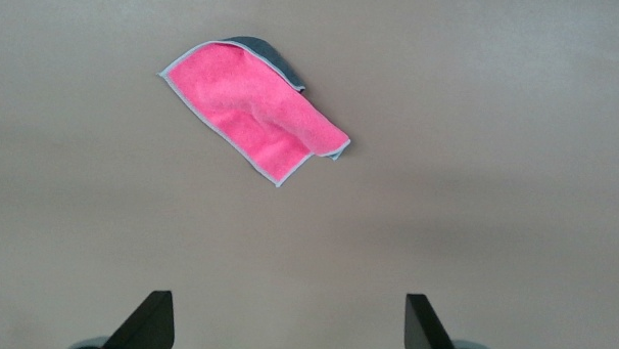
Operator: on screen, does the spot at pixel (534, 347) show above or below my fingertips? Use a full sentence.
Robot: The spot at pixel (534, 347) appears below the fingertips in the image.
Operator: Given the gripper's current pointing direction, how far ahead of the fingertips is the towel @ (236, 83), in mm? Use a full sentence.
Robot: Ignoring sideways offset, the towel @ (236, 83) is ahead of the fingertips along the gripper's axis by 411 mm.
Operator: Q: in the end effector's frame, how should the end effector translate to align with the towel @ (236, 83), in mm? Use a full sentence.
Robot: The gripper is lined up with the towel @ (236, 83) once it moves 102 mm left and 117 mm up.
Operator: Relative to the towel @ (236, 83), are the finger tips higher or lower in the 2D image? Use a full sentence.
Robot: The finger tips are lower in the 2D image.
